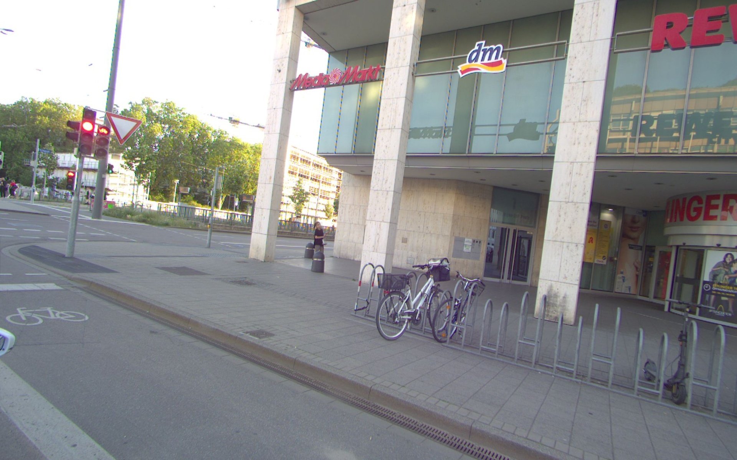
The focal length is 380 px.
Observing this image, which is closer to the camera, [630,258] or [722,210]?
[722,210]

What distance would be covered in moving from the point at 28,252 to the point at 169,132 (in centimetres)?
7649

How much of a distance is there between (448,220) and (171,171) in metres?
74.2

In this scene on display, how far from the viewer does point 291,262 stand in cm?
1540

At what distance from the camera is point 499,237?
117 feet

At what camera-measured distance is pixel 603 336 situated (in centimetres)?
794

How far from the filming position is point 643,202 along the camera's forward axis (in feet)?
52.5

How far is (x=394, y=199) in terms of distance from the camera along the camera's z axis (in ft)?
37.4

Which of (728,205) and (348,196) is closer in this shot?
(728,205)

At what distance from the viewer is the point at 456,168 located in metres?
14.3

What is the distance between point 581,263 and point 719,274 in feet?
24.2

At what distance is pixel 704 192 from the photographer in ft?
40.9

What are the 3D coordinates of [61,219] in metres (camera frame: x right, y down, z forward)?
(-15.97, -1.03, 19.63)

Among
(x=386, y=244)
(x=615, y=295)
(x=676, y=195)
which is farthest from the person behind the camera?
(x=615, y=295)

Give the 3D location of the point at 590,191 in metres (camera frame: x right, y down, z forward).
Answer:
(5.03, -1.08, 8.63)

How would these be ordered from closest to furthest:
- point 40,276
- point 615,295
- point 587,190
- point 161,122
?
point 40,276, point 587,190, point 615,295, point 161,122

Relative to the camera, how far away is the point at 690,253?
16.0 m

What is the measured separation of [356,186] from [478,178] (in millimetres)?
6324

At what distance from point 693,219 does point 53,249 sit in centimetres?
2003

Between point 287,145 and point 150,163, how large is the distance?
21.1m

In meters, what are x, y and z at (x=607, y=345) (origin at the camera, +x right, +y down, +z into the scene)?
(4.56, 1.95, 7.26)

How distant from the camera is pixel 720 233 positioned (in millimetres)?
11959

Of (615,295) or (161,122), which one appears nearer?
(615,295)
